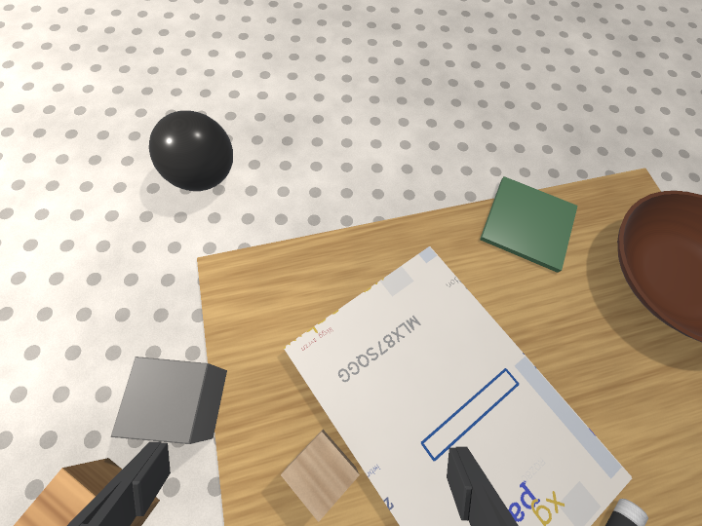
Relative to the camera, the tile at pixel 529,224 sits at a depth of 28 centimeters.
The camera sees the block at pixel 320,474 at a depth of 19 centimeters.
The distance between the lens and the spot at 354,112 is 33 centimeters.
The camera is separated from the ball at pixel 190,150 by 24 centimeters.
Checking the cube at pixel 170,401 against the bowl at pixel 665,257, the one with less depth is the cube.
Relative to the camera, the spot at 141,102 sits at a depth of 32 centimeters.
